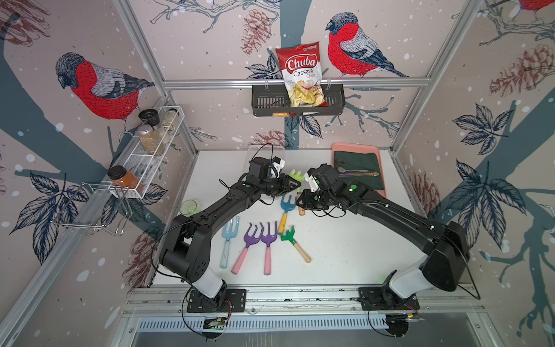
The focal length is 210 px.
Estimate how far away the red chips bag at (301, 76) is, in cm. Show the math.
Opposite edges: (297, 45), (305, 106)
Physical size: about 23.8 cm
Apparent size = sqrt((305 - 297)^2 + (106 - 45)^2) = 62 px
Depth = focal length * physical size / apparent size = 210 * 23.8 / 62 = 80.6 cm
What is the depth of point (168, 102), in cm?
97.3
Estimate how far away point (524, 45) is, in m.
0.59
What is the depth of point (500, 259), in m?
0.67
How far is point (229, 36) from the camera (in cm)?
82.6
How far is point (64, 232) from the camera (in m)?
0.54
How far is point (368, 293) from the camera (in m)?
0.75
